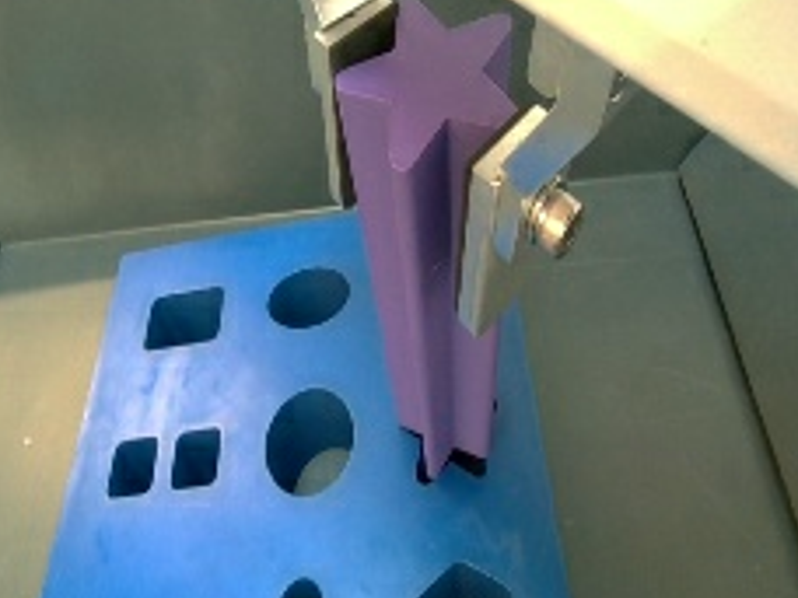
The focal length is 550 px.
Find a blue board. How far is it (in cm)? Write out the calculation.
Pixel: (250, 522)
Edge pixels: (68, 500), (551, 500)
Size in pixels = 551 - 68 = 483 px
Physical size ≈ 22.7 cm
Distance from the camera = focal length · physical size / size in pixels = 550 · 22.7 / 483 = 25.8 cm
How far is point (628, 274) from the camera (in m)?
0.341
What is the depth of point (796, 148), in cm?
6.5
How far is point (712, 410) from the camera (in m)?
0.296
